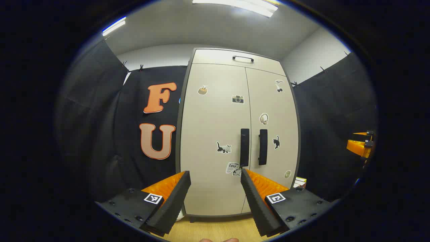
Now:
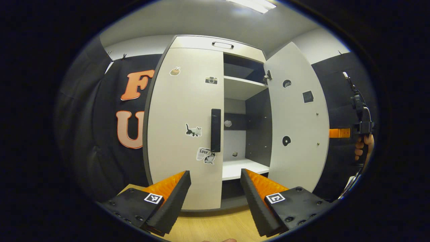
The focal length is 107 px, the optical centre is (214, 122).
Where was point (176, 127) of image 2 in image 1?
[207, 145]
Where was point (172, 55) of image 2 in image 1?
[196, 72]
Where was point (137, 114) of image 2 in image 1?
[161, 127]
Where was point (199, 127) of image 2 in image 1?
[229, 145]
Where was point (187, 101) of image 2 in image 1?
[218, 120]
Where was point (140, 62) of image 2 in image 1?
[159, 74]
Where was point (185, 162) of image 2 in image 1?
[214, 174]
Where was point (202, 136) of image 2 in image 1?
[231, 153]
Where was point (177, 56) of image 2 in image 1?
[201, 73]
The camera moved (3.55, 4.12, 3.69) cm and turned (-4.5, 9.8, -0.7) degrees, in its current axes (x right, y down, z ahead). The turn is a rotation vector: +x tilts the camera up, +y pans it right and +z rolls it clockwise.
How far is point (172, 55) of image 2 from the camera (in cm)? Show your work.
Match in image 1: (196, 72)
Lens distortion: too large to triangulate
Depth by eye ≈ 35.4 cm
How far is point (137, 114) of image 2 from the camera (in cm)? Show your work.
Match in image 1: (161, 127)
Lens distortion: too large to triangulate
Depth by eye ≈ 64.7 cm
